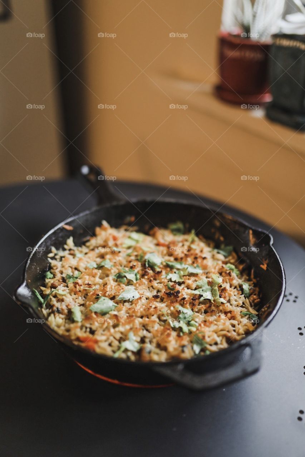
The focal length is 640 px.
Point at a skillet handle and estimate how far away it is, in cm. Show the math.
Pixel: (216, 374)
Endpoints: (158, 372), (259, 360)
Size in the image = sqrt((259 - 158)**2 + (372 - 360)**2) = 102 px
True size ~ 9.1 cm
Depth = focal length * true size / size in the image = 640 * 9.1 / 102 = 57.1 cm
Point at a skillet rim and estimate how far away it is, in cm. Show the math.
Pixel: (171, 362)
Endpoints: (23, 280), (283, 295)
Size in the image = sqrt((283 - 23)**2 + (295 - 280)**2) = 260 px
True size ~ 24.4 cm
Depth = focal length * true size / size in the image = 640 * 24.4 / 260 = 60.1 cm
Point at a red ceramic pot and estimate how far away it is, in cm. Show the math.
Pixel: (243, 70)
Endpoints: (236, 36), (249, 103)
Size in the image = sqrt((249 - 236)**2 + (103 - 36)**2) = 68 px
True size ~ 11.8 cm
Depth = focal length * true size / size in the image = 640 * 11.8 / 68 = 111.1 cm
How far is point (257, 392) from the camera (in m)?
0.660
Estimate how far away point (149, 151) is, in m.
1.410
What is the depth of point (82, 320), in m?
0.678
